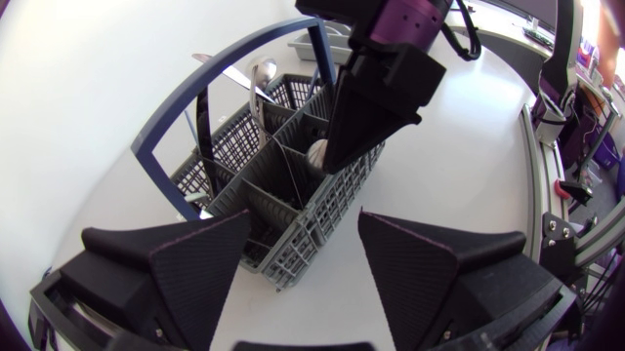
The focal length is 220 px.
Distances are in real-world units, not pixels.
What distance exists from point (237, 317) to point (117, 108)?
596 millimetres

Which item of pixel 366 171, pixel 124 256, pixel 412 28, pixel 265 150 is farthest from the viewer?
pixel 366 171

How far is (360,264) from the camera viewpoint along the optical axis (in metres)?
0.23

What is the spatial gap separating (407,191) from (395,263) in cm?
23.7

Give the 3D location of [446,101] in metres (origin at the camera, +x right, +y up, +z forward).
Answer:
(0.292, 0.117, 0.373)

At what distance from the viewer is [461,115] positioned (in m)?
0.34

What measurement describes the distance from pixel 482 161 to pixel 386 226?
327 mm

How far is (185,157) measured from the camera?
408 millimetres

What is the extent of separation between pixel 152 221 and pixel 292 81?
33.9 cm

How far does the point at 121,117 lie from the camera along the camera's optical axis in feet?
1.52

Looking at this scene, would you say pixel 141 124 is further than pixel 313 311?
Yes

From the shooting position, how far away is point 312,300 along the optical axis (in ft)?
0.70

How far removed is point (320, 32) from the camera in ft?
0.67

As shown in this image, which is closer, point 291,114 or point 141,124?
point 291,114

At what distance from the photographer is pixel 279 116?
0.27m

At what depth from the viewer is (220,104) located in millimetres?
505

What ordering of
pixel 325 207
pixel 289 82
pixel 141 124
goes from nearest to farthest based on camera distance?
pixel 325 207 → pixel 289 82 → pixel 141 124

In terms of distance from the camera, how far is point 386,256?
76 mm

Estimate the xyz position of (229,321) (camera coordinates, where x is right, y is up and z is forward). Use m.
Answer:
(-0.091, -0.198, 0.206)

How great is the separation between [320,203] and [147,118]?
62.4cm

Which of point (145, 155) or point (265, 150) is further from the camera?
point (265, 150)

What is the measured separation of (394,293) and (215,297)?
6.5 cm

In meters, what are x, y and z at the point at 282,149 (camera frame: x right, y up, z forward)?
(-0.020, 0.009, 0.218)
